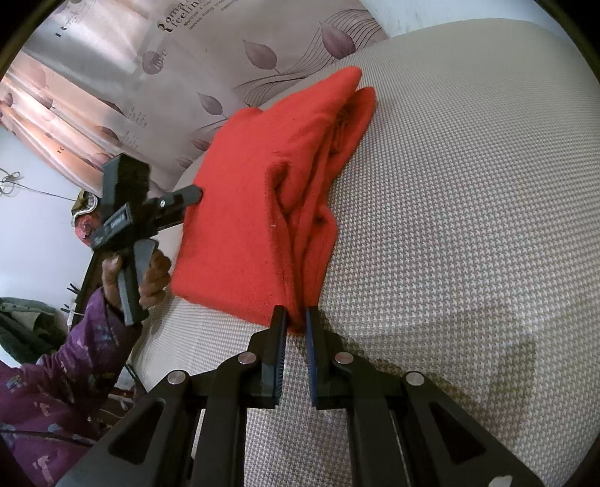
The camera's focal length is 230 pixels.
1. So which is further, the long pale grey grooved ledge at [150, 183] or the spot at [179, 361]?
I can't tell, because I don't see any long pale grey grooved ledge.
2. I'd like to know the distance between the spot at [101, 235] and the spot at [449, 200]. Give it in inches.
Looks like 12.6 inches.
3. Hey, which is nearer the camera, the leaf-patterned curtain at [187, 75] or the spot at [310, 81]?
The spot at [310, 81] is closer to the camera.
